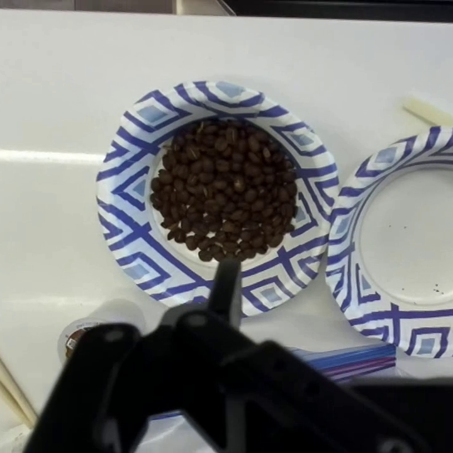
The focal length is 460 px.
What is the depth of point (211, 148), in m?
0.298
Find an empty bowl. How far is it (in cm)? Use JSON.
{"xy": [431, 239], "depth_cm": 32.3}
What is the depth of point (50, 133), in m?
0.307
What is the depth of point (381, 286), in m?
0.331
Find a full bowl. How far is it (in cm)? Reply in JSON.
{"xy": [123, 195], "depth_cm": 28.9}
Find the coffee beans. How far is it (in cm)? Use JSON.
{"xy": [226, 189], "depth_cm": 30.3}
